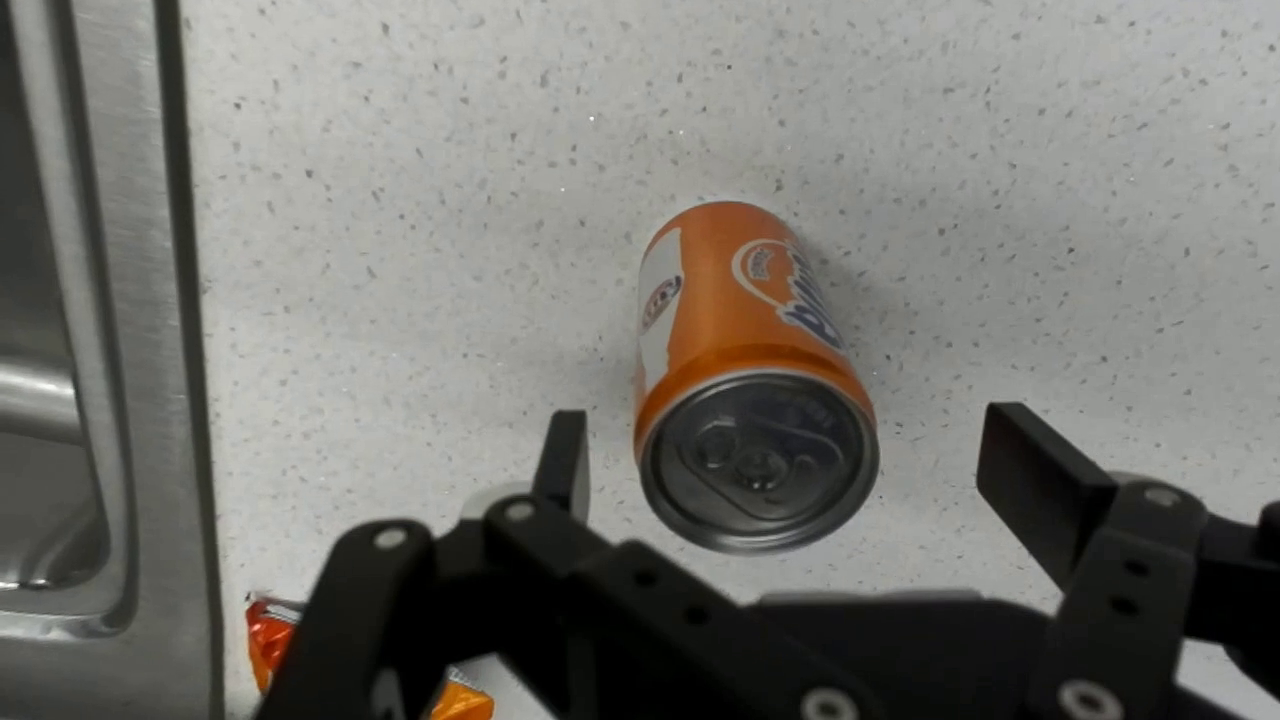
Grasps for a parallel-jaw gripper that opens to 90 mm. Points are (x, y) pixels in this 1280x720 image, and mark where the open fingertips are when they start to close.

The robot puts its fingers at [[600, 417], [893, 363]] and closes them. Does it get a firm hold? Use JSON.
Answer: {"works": true}

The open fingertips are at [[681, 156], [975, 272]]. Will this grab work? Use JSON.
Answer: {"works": false, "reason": "misses"}

